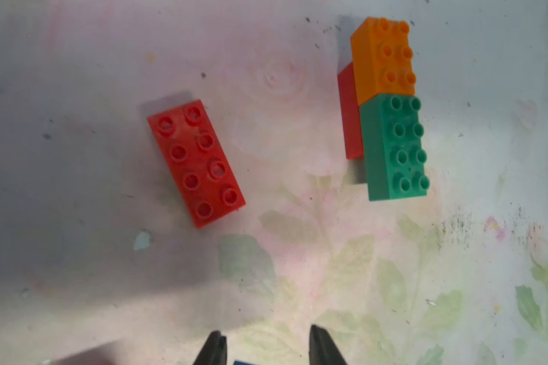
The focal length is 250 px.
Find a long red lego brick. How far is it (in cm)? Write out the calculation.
Location: (181, 128)
Opposite edges: (173, 108), (222, 216)
Apparent span = √((222 - 173)² + (216 - 108)²) = 119 px
Actual span ≈ 6.1 cm
Distance from the camera = focal length × actual span / apparent span = 250 × 6.1 / 119 = 12.8 cm
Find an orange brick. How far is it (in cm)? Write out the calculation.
Location: (382, 54)
Opposite edges: (353, 62), (412, 56)
Apparent span = √((412 - 353)² + (62 - 56)²) = 59 px
Actual span ≈ 3.6 cm
Distance from the camera = focal length × actual span / apparent span = 250 × 3.6 / 59 = 15.3 cm
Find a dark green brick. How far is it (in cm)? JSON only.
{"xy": [392, 129], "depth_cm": 14.8}
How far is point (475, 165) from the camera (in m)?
0.229
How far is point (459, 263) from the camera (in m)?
0.215
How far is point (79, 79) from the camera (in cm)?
13.9
